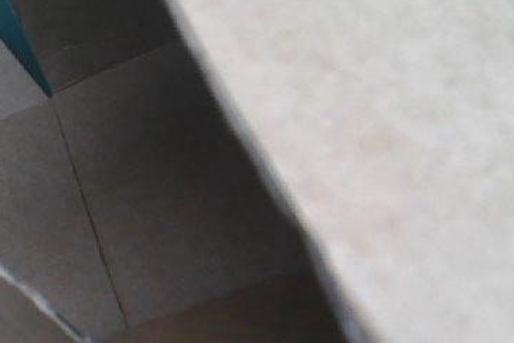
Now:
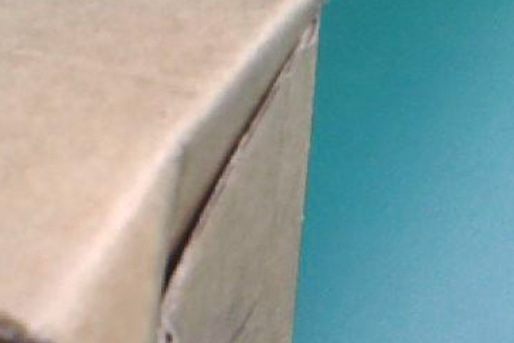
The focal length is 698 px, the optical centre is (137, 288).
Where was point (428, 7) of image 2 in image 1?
out of view
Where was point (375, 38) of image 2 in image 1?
out of view
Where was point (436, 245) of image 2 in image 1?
out of view
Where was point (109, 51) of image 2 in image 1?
out of view
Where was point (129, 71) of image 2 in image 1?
out of view
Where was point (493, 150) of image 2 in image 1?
out of view
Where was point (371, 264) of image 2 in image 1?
out of view
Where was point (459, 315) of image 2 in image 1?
out of view
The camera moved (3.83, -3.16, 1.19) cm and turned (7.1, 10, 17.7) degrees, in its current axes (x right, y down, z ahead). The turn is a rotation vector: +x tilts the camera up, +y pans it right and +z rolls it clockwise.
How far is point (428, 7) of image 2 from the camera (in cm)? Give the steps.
Same point in image 1: out of view, so can't triangulate
Estimated depth: about 36.1 cm
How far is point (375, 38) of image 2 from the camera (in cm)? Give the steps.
Same point in image 1: out of view, so can't triangulate
Estimated depth: about 35.8 cm
